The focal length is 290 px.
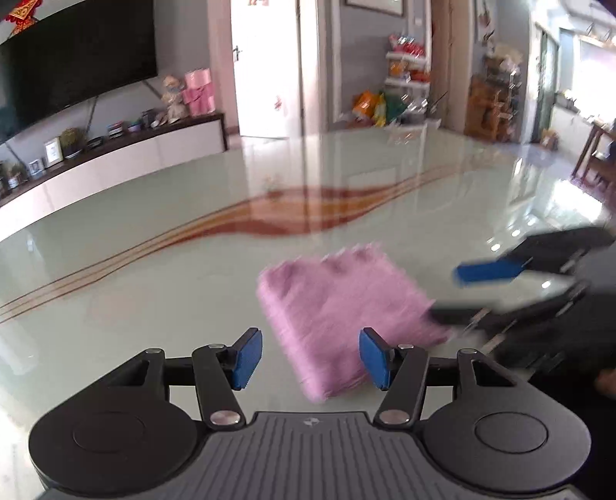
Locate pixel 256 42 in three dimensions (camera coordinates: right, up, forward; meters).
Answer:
(-0.478, 1.990, 1.942)

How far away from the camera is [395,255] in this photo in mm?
254

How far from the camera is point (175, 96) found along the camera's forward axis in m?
1.370

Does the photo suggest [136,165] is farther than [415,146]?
Yes

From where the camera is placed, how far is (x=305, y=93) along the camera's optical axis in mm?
2043

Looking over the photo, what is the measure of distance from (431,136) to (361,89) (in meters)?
1.763

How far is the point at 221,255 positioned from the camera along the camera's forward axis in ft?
0.863

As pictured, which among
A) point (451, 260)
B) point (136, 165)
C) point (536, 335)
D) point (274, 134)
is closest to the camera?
point (536, 335)

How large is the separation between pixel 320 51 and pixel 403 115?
0.865 meters

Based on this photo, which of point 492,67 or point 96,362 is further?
point 492,67

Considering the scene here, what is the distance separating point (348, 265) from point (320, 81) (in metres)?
2.164

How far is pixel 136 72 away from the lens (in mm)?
1156

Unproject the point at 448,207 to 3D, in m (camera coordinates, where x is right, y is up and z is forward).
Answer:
(0.174, 0.077, 0.333)

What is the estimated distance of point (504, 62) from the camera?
216.8 cm

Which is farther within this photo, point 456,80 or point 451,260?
point 456,80

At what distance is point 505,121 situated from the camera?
2.574 meters

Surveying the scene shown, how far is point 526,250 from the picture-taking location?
15.8cm

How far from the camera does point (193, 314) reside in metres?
0.205

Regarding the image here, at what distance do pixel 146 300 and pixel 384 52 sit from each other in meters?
2.589

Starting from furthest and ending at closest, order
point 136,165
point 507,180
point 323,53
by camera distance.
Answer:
point 323,53 → point 136,165 → point 507,180

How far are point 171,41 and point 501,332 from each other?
1999 mm

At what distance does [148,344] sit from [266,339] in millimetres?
90

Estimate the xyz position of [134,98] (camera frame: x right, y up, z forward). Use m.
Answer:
(-1.086, 1.041, 1.300)
